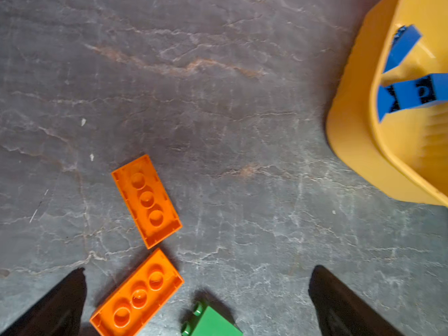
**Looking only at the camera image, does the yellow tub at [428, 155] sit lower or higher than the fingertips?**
higher

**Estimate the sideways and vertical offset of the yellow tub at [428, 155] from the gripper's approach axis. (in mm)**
287 mm to the right; 43 mm down

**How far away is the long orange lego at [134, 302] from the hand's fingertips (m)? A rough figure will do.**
0.11 m

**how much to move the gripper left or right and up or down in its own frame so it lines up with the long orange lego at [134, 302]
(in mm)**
47 mm to the left; 87 mm down

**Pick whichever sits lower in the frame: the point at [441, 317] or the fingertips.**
the point at [441, 317]

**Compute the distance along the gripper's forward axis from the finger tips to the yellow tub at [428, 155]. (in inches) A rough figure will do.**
7 in

